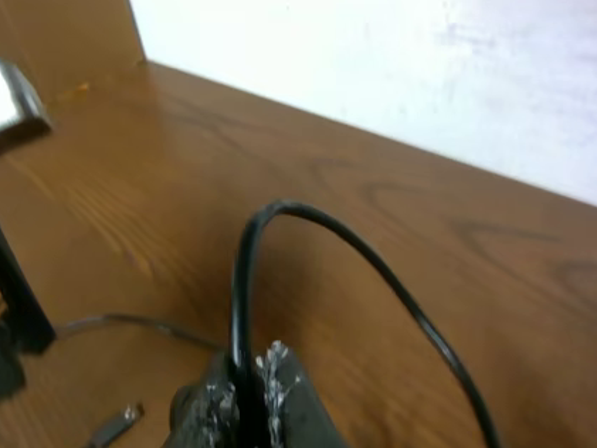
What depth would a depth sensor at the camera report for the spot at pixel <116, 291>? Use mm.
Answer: The camera sees the spot at pixel <116, 291> at a depth of 455 mm.
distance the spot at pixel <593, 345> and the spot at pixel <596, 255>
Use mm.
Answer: The vector from the spot at pixel <593, 345> to the spot at pixel <596, 255> has a length of 102 mm.
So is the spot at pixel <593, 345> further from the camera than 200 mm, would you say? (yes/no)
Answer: Yes
